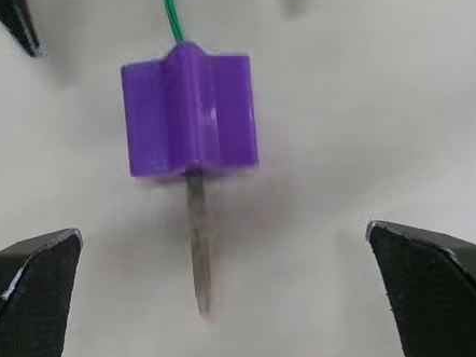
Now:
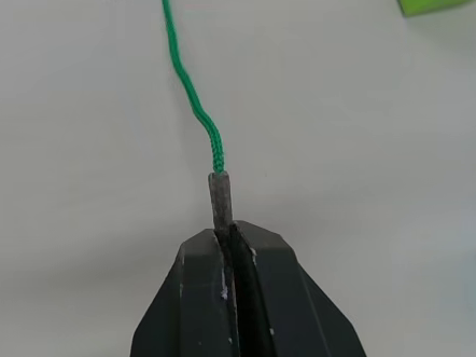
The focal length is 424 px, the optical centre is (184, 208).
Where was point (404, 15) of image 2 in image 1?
out of view
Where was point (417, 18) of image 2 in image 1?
out of view
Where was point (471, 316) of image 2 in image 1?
out of view
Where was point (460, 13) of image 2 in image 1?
out of view
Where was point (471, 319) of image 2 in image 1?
out of view
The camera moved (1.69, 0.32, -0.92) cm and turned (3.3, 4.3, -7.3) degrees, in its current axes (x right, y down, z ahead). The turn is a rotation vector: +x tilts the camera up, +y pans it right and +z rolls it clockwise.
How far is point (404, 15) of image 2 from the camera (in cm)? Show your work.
Same point in image 1: out of view, so can't triangulate
Depth by eye ≈ 14.9 cm
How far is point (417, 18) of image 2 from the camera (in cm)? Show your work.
Same point in image 1: out of view, so can't triangulate
Depth by eye ≈ 14.9 cm
